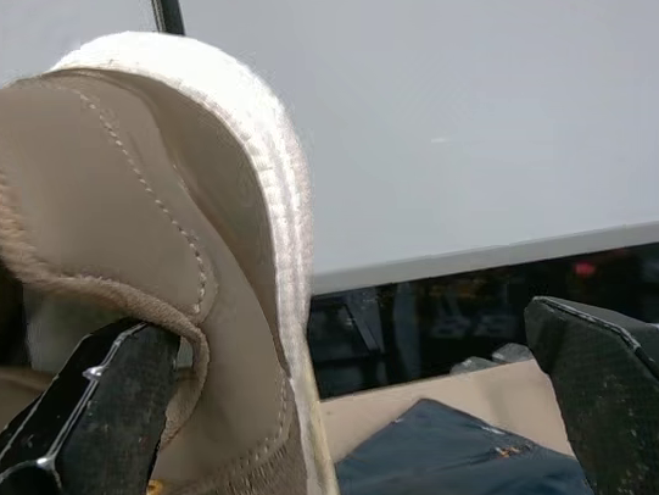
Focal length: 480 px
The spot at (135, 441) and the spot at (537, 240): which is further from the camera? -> The spot at (537, 240)
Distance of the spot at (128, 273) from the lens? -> 80 mm
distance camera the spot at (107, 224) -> 79 mm
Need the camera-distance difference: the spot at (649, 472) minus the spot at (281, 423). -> -37 mm
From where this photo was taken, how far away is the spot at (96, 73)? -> 115 mm
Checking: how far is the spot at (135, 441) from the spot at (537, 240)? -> 652 mm
